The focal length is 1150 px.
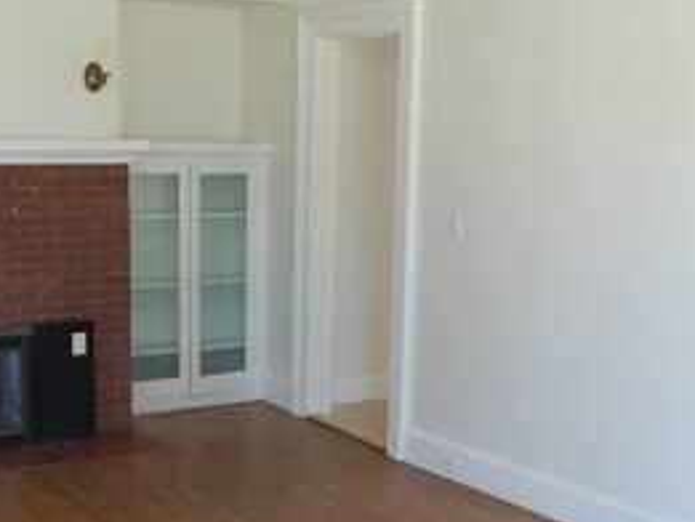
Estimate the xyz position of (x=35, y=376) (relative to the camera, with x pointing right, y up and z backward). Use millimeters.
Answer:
(-1564, -579, -5666)

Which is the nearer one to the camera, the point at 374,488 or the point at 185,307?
the point at 374,488

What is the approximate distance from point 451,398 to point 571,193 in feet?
3.87

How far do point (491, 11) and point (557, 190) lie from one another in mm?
835

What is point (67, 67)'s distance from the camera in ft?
18.7

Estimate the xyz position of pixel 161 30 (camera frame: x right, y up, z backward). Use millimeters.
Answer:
(-1038, 1263, -6474)

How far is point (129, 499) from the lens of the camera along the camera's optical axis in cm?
491

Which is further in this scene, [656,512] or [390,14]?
[390,14]

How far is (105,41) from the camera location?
5.80 m

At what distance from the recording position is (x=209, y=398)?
21.7 ft

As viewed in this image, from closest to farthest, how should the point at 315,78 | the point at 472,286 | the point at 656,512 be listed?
the point at 656,512 → the point at 472,286 → the point at 315,78

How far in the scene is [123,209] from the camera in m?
5.92

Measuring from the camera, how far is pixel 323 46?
6128mm

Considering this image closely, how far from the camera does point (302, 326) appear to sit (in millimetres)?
6375

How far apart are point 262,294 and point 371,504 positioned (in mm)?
2047

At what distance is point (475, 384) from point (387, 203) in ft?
5.69

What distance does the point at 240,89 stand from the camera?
6.79 m

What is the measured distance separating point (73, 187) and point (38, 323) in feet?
2.30

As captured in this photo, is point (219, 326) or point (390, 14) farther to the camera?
point (219, 326)

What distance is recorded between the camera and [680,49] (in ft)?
14.0

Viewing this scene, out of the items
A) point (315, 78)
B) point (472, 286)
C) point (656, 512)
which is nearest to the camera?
point (656, 512)

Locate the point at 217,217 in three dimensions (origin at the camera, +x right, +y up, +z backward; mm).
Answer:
(-748, 245, -6580)

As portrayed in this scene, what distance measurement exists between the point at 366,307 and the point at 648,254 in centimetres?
249
